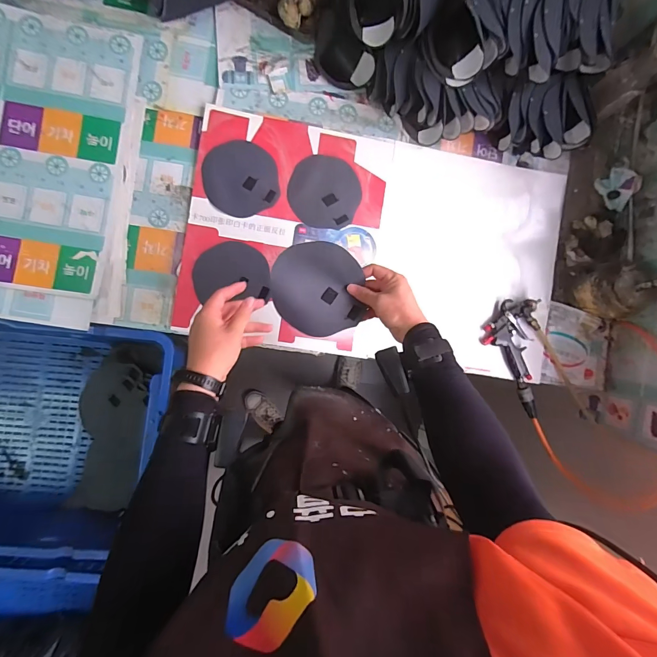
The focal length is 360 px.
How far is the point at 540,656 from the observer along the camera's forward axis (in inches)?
7.80

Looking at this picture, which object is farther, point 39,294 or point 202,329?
point 39,294

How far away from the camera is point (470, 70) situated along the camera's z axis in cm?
66.3

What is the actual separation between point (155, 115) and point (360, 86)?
1.434 feet

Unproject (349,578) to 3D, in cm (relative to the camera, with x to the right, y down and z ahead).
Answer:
(1.5, 18.5, 26.6)

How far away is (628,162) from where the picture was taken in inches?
33.38

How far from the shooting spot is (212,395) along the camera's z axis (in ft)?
1.482

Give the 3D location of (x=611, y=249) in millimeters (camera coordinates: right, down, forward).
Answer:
(637, -178, 809)

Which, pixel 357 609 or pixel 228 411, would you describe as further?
pixel 228 411

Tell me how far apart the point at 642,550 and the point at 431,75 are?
37.27 inches

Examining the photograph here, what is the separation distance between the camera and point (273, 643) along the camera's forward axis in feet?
0.768

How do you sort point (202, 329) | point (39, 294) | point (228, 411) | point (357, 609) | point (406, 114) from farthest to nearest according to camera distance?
point (228, 411), point (406, 114), point (39, 294), point (202, 329), point (357, 609)

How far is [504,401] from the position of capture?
2.649 feet

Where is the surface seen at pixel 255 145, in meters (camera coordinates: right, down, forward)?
(-0.152, -0.383, 0.753)

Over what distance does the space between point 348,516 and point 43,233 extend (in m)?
0.772

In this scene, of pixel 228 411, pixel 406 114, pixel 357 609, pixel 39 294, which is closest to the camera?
pixel 357 609

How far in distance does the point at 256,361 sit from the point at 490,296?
0.994m

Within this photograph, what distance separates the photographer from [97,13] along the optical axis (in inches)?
29.21

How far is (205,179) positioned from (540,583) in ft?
2.591

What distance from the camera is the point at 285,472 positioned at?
0.449 metres

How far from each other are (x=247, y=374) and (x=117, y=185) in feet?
2.974

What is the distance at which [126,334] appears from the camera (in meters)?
0.721
